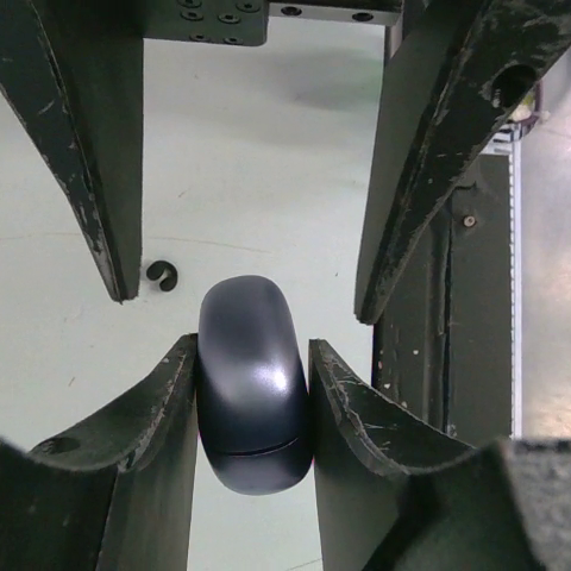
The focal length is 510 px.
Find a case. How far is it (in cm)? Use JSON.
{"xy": [251, 393], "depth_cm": 11.8}
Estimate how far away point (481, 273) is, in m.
0.453
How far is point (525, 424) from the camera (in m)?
0.436
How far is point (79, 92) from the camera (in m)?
0.105
